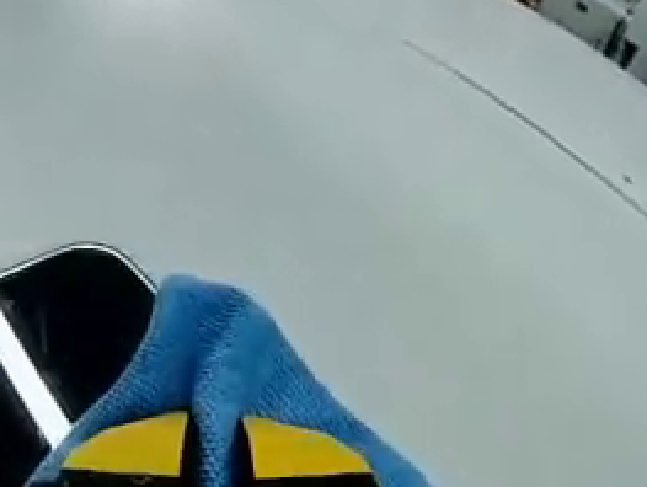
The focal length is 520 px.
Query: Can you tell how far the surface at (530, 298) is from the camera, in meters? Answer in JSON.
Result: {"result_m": 0.23}
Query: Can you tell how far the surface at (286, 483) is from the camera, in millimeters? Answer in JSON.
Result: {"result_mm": 79}
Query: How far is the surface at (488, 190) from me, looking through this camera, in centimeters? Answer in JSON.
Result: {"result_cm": 29}
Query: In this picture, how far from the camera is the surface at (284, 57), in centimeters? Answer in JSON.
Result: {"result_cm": 33}
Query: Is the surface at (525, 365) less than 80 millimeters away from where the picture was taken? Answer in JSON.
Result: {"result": false}
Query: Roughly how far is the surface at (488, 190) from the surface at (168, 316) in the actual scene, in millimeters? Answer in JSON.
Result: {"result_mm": 210}
